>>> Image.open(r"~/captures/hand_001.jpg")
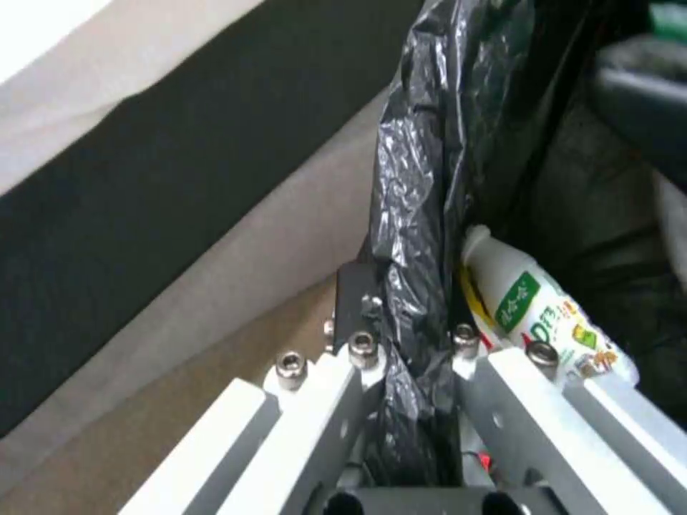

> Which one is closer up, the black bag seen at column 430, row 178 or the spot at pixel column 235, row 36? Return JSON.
{"estimate": "black bag seen at column 430, row 178"}
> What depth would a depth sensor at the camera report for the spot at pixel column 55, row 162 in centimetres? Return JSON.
{"estimate_cm": 17.7}
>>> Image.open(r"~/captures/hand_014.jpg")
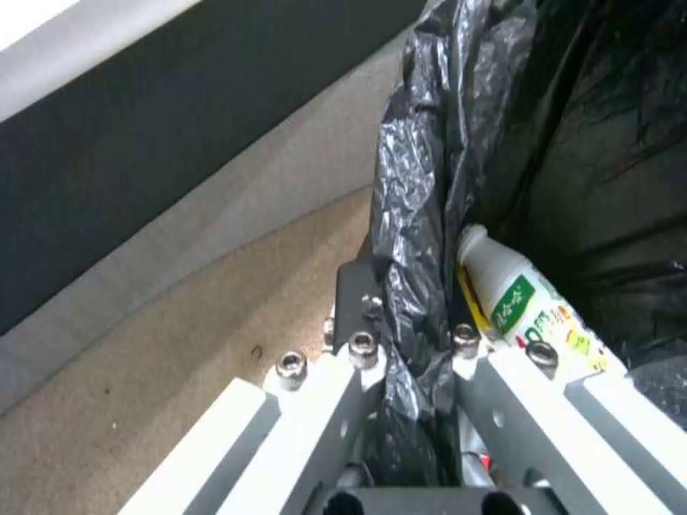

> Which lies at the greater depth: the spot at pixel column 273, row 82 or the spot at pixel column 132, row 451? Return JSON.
{"estimate": "spot at pixel column 132, row 451"}
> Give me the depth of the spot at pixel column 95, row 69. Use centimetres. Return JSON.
{"estimate_cm": 20.5}
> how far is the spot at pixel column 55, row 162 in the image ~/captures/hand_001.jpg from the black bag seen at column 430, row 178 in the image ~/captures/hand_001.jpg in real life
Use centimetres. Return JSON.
{"estimate_cm": 19.0}
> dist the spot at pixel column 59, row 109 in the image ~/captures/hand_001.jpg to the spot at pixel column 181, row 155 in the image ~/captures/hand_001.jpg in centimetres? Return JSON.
{"estimate_cm": 7.8}
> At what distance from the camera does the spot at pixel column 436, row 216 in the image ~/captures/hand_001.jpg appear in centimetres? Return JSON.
{"estimate_cm": 10.8}
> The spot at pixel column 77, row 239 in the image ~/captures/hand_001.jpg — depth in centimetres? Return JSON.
{"estimate_cm": 20.4}
